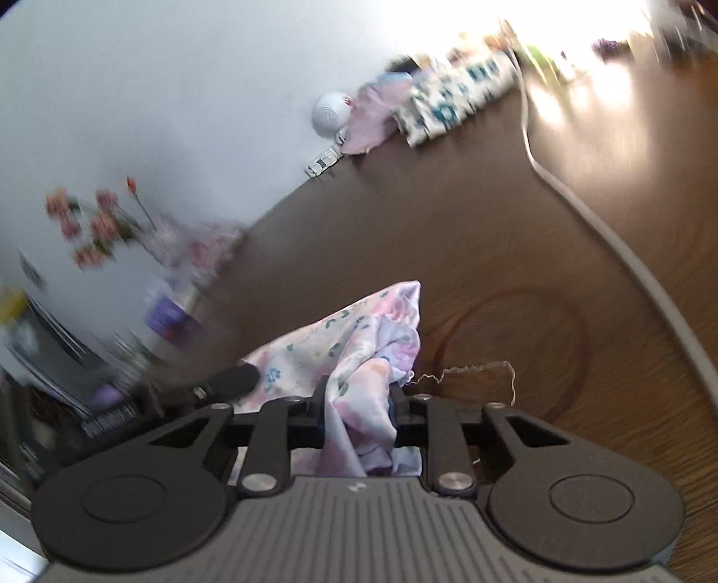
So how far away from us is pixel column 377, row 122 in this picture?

Along the camera's viewing axis, pixel column 377, row 122 is 50.8 centimeters out.

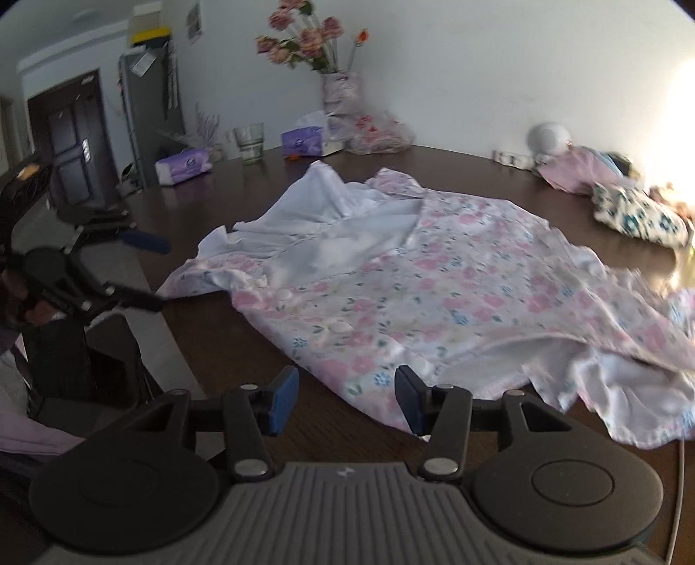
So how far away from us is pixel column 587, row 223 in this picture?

Along the camera's viewing axis, pixel column 587, row 223 is 39.8 centimeters out.

